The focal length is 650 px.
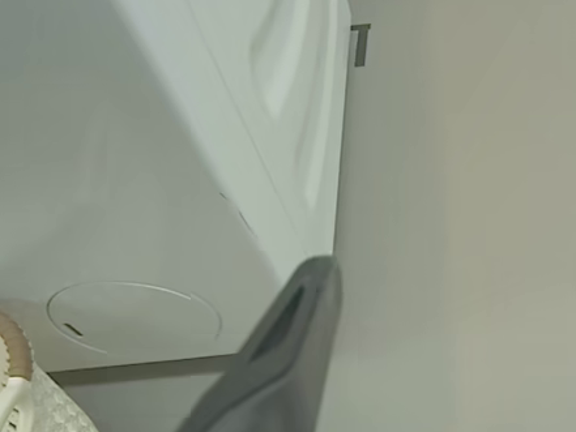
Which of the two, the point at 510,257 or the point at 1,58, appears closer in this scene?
the point at 1,58

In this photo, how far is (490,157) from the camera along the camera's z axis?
0.56 m

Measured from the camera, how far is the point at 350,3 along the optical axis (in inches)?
30.33

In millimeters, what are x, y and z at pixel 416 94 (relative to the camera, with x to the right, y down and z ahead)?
(128, -123, 637)

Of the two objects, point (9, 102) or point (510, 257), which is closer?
point (9, 102)

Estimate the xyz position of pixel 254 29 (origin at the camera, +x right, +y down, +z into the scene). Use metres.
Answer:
(-0.019, -0.110, 0.391)

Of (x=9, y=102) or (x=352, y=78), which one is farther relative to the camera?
(x=352, y=78)

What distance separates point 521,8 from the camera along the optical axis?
681mm

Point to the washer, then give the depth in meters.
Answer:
(37,77), 0.288 meters

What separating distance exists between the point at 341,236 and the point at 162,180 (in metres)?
0.24

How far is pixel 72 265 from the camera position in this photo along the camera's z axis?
39.5cm

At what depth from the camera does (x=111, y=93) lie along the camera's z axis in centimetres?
29.1

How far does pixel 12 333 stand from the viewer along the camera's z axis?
0.40 m

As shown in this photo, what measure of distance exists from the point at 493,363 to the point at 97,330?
267mm

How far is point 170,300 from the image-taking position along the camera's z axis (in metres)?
0.42

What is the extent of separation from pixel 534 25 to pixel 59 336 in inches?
21.25

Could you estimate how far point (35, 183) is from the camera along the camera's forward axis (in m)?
0.34

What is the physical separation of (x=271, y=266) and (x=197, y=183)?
8.0cm
